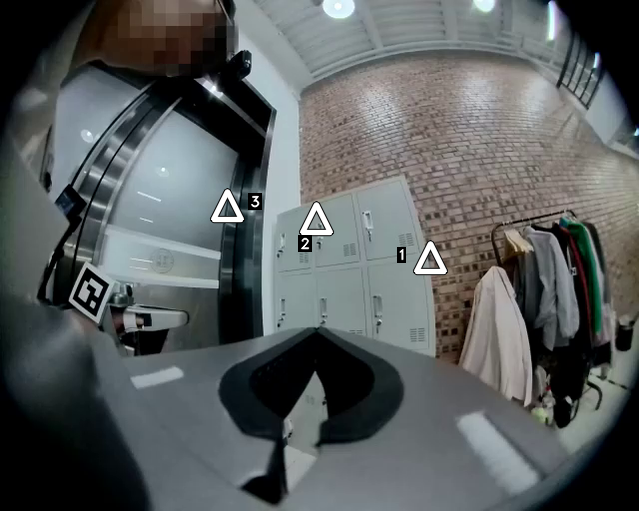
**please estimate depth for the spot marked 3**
around 110.0 centimetres

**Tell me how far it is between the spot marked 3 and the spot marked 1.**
around 162.8 centimetres

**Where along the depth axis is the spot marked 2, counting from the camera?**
around 93.7 centimetres

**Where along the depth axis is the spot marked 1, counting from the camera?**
around 94.3 centimetres

